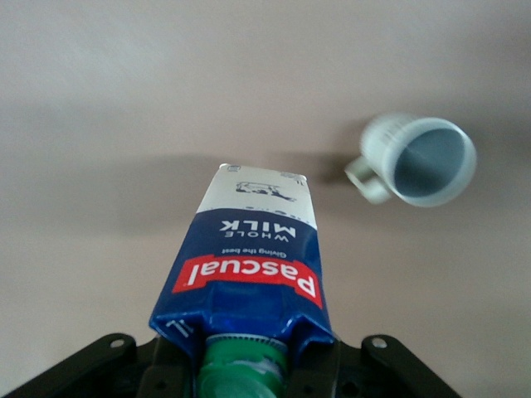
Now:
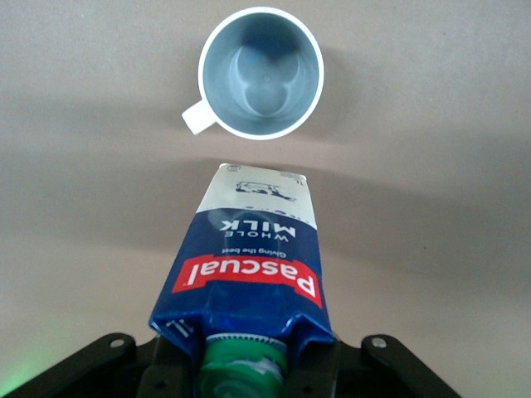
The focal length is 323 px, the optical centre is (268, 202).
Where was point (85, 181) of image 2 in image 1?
hidden
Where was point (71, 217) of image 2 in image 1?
hidden
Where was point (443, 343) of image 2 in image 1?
[518, 324]
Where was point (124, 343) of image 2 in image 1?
on the gripper
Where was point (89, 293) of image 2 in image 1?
hidden
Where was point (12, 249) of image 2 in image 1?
hidden
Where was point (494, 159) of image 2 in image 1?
out of view
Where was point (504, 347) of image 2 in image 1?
out of view
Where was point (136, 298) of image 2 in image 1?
hidden
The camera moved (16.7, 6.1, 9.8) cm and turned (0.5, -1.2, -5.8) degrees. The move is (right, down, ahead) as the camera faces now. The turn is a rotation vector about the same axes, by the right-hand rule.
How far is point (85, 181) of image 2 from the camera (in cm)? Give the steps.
Match in image 1: hidden, so can't triangulate
Depth ~ 34.2 cm
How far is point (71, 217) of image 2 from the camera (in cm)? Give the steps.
Match in image 1: hidden, so can't triangulate
Depth ~ 35.8 cm
